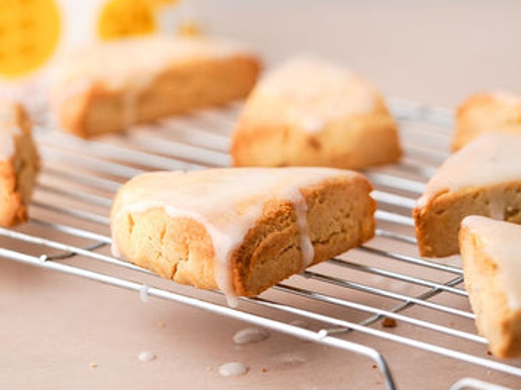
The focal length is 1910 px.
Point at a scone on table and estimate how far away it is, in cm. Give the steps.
Location: (240, 224)
Edge pixels: (111, 232), (371, 215)
Apparent size = sqrt((371 - 111)**2 + (232 - 215)**2) = 261 px
Physical size ~ 8.5 cm
Distance = focal length * physical size / apparent size = 1910 * 8.5 / 261 = 62.2 cm
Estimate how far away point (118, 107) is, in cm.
82.4
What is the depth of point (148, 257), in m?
0.63
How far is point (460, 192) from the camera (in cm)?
64.1
